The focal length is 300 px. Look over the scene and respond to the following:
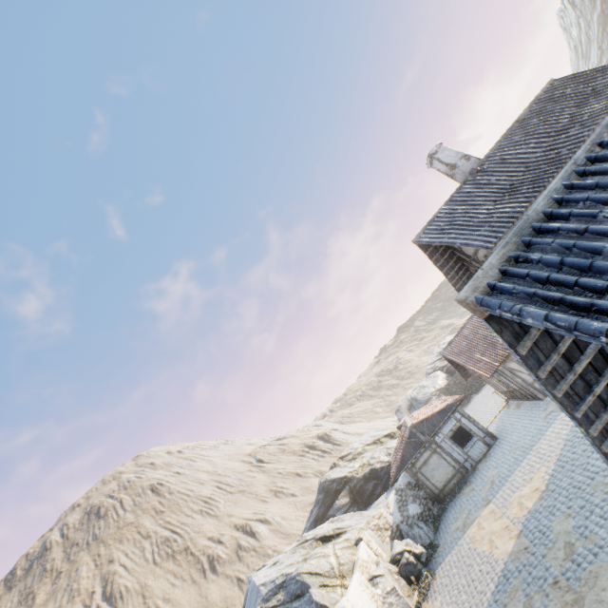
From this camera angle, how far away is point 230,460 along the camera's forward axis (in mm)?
72938

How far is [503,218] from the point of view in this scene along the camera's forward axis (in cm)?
1095

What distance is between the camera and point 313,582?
15.7 meters

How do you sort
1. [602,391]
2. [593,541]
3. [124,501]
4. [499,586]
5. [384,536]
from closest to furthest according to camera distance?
[602,391] → [593,541] → [499,586] → [384,536] → [124,501]

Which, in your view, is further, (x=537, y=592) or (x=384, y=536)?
(x=384, y=536)

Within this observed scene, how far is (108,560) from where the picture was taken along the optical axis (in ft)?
164

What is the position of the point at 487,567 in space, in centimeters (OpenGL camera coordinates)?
(711, -1020, -1177)

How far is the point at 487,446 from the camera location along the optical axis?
20203 mm

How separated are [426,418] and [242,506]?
44871 millimetres

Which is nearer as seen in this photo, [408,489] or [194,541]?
[408,489]

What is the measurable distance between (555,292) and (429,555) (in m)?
20.0

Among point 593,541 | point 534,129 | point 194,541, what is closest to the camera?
point 593,541

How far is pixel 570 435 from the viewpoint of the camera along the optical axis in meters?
13.3

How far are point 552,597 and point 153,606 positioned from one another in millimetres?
50306

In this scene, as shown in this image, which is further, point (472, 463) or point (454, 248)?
point (472, 463)

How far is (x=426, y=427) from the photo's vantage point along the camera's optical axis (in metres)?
21.5

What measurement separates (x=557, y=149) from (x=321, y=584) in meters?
22.4

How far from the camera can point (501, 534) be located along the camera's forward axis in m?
12.5

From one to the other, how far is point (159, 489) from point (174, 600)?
90.5 ft

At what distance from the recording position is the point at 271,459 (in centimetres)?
6594

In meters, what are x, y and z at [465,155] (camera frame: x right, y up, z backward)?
(7.74, 7.15, -14.62)

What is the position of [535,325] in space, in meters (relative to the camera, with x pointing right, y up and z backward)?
(1.92, -0.18, -2.53)

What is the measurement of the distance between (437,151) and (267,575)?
26.9m
